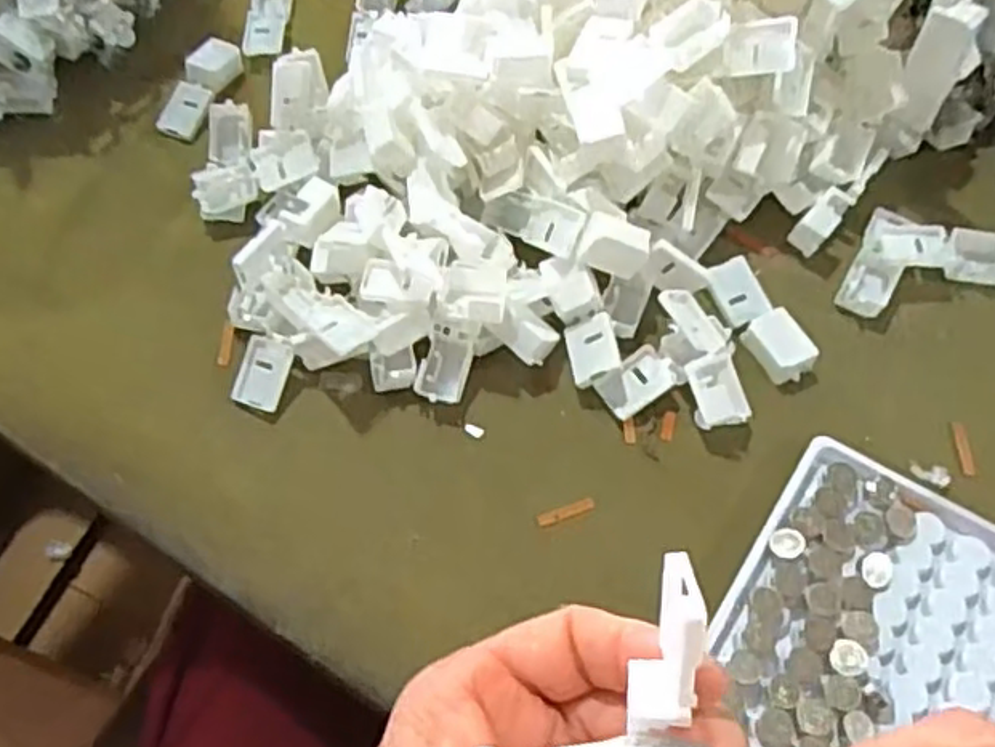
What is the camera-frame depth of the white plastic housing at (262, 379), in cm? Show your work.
Edge pixels: (276, 337), (252, 410)
Physical size across the view ≈ 3.1 cm
Size in the image = √((276 − 252)² + (410 − 337)²) = 77 px
Focal length ≈ 920 px
Depth = focal length × physical size / size in the image = 920 × 3.1 / 77 = 37.0 cm
